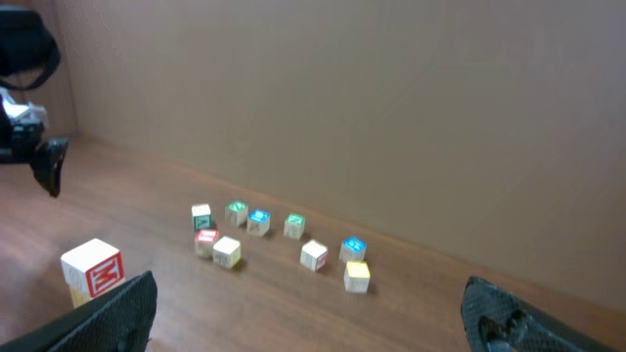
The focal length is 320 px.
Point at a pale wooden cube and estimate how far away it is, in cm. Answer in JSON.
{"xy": [227, 248], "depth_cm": 47.1}
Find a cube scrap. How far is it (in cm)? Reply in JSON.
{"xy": [259, 215], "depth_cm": 56.2}
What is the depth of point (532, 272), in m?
0.525
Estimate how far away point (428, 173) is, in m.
0.545
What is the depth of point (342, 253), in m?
0.516
